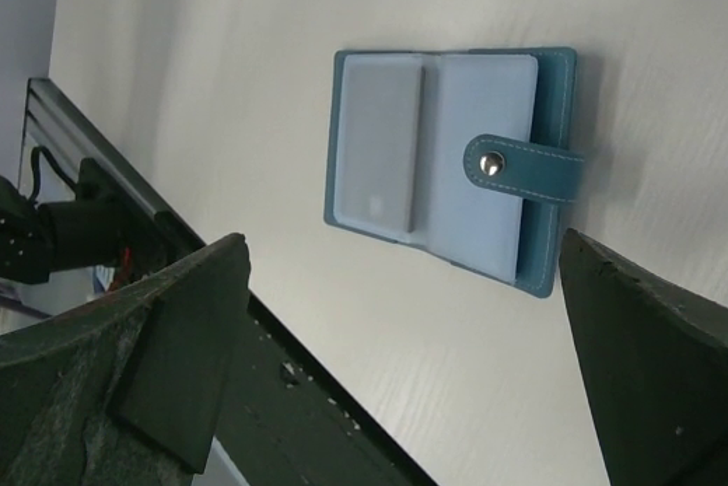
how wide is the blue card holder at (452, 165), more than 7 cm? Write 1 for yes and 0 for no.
1

